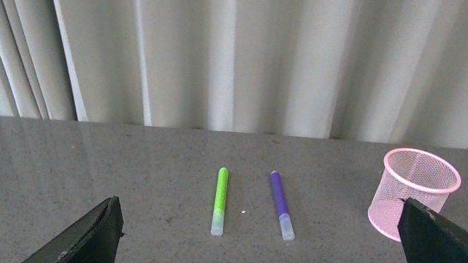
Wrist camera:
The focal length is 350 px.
1. Looking at the gripper, is the green marker @ <219, 208> off to its left or its right?
left
2. I need the approach-axis distance from the fingertips to the green marker @ <219, 208>. Use centimeters. Digits only.
29.1
